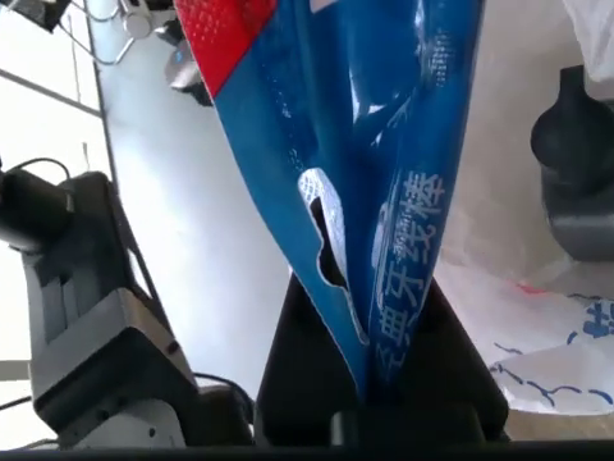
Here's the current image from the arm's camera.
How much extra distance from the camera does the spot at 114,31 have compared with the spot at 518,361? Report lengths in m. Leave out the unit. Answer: 2.499
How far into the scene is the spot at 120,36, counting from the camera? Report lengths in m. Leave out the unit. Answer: 2.641
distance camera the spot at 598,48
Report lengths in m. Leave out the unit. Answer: 0.247
